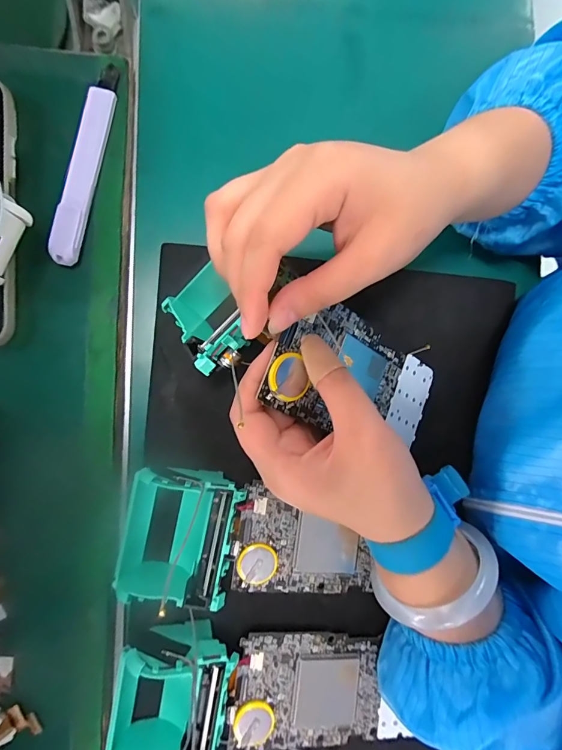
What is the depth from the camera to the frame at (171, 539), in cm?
21.7
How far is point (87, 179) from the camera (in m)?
0.23
